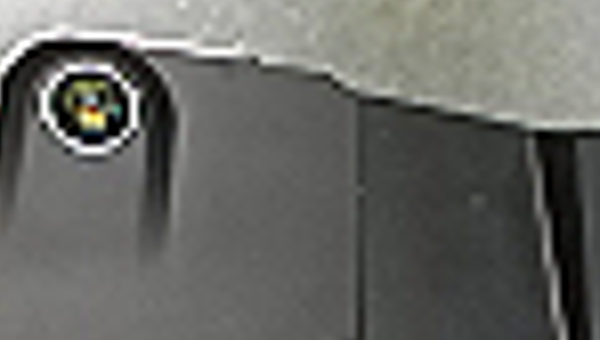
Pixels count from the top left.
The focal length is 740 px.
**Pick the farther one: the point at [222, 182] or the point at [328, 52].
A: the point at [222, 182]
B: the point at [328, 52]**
B

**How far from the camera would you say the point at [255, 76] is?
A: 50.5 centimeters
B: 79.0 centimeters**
A

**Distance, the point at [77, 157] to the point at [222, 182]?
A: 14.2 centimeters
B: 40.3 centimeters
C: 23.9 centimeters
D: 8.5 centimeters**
D

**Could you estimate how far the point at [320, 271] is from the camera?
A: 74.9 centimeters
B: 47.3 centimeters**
B

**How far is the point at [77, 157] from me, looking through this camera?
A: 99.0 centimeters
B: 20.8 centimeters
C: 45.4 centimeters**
C

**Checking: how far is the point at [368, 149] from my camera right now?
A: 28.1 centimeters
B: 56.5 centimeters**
B

